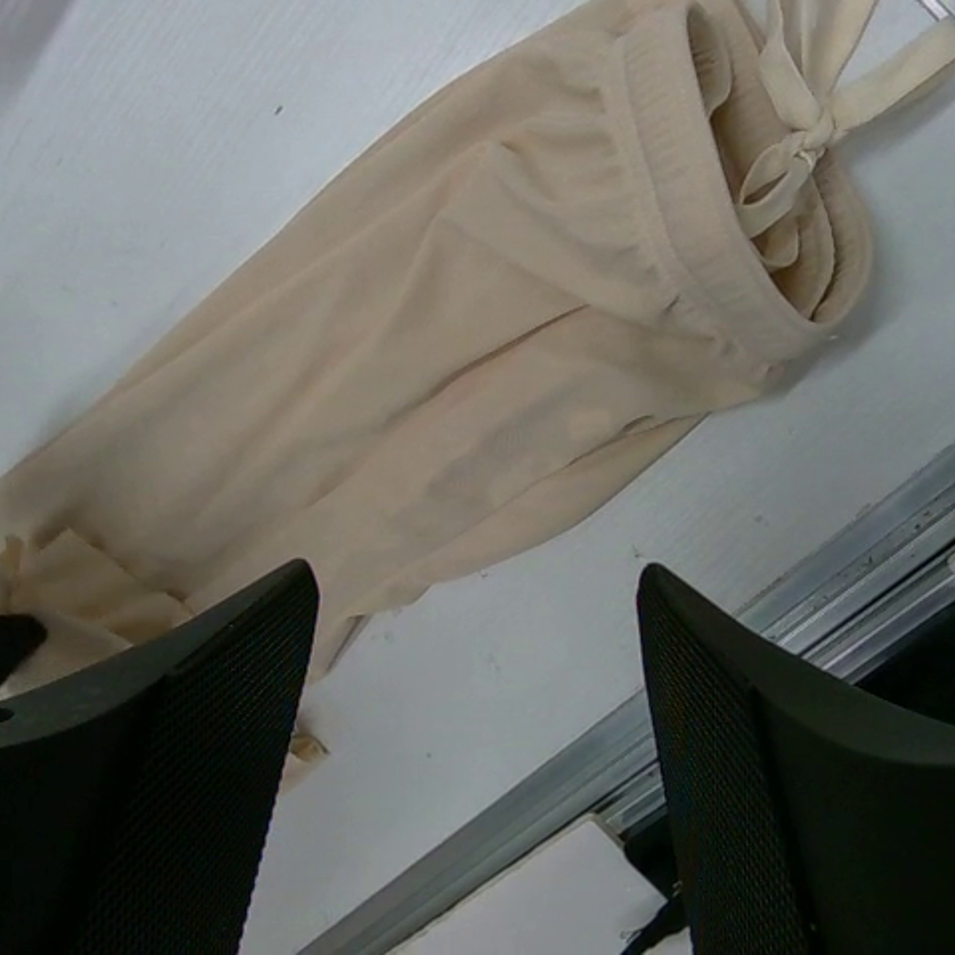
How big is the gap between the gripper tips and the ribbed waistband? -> 20.6 cm.
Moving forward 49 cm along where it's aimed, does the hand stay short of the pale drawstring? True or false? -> False.
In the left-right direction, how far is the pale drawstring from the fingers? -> Right: 11.7 cm.
